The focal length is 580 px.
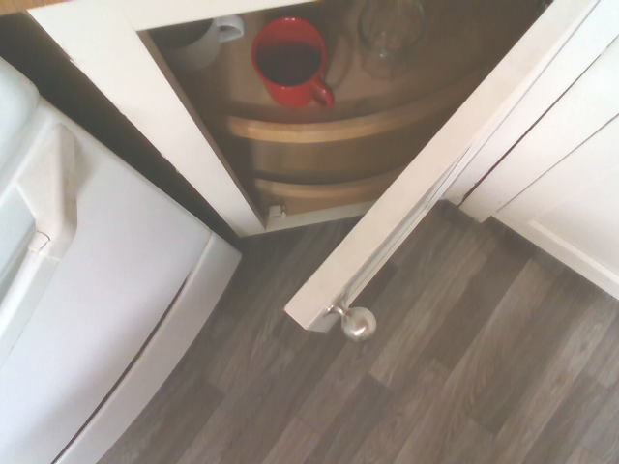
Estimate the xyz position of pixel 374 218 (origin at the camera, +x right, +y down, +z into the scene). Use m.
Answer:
(0.040, -0.005, 0.365)

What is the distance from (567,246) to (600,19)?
1.843 ft

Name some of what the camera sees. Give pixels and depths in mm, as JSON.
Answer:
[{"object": "red mug", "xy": [289, 60], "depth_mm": 775}, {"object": "curved shelf", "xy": [338, 128], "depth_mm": 741}]

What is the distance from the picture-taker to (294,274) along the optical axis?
1162 millimetres

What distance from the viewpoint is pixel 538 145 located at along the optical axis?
0.778 m

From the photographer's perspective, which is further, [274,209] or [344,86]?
[274,209]

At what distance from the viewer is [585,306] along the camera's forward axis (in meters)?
1.125

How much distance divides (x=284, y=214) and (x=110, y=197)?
56.2cm

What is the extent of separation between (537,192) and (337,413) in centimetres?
54.6

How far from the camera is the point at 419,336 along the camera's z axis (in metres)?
1.130

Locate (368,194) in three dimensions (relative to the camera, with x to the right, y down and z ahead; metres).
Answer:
(0.105, -0.060, 1.078)

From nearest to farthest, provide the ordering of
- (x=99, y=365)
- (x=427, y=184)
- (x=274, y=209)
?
1. (x=427, y=184)
2. (x=99, y=365)
3. (x=274, y=209)

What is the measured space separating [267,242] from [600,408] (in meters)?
0.697

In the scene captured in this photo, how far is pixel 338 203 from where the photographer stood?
1.091 metres

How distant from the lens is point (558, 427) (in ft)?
3.577

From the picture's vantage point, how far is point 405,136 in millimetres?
1016

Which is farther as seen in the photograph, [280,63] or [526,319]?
[526,319]

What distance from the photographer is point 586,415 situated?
109.2 centimetres
